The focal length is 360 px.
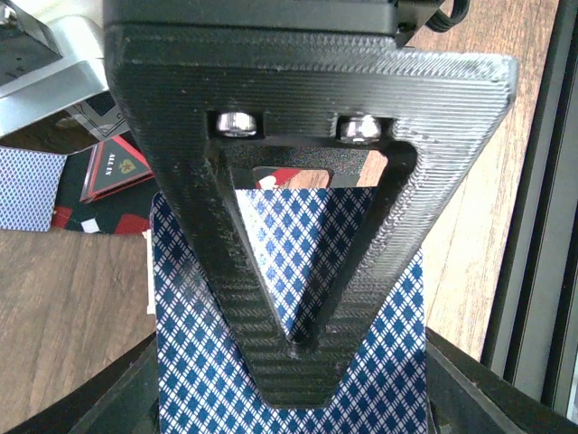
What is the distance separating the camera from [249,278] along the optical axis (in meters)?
0.069

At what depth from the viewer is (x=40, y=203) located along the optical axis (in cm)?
29.5

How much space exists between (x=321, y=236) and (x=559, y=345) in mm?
281

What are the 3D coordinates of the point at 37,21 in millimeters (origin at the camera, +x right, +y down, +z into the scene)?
(-63, -49, 87)

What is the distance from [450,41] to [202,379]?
0.340m

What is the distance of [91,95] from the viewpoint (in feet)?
0.327

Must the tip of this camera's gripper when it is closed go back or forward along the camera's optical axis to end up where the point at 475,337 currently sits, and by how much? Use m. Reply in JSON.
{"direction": "forward", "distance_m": 0.172}

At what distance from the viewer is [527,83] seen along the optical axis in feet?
0.982

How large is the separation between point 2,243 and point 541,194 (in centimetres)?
44.7

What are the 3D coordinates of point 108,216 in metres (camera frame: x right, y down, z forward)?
(-0.153, -0.003, 0.292)

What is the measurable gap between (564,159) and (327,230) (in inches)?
11.79

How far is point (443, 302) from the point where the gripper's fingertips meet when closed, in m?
0.214

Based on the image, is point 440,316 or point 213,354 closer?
point 213,354

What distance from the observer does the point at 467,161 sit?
2.31 inches

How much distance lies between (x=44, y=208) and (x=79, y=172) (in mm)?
41

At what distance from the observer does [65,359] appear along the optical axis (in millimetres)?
277

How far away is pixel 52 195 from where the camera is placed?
295 mm

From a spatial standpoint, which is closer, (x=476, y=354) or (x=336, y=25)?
(x=336, y=25)

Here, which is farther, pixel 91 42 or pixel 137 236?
pixel 137 236

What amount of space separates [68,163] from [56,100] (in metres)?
0.241

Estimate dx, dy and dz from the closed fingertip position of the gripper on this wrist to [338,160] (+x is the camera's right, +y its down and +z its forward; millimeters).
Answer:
(18, -59, 52)

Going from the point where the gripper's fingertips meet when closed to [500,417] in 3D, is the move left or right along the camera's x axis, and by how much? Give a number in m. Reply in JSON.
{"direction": "right", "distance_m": 0.033}

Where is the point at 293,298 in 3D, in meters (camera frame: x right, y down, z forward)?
(0.000, 0.018, 0.079)

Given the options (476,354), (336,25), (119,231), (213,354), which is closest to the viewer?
(336,25)

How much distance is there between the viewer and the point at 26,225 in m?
0.293

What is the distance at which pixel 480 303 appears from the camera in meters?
0.271

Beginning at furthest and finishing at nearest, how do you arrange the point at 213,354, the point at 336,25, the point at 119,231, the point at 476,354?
the point at 119,231
the point at 476,354
the point at 213,354
the point at 336,25
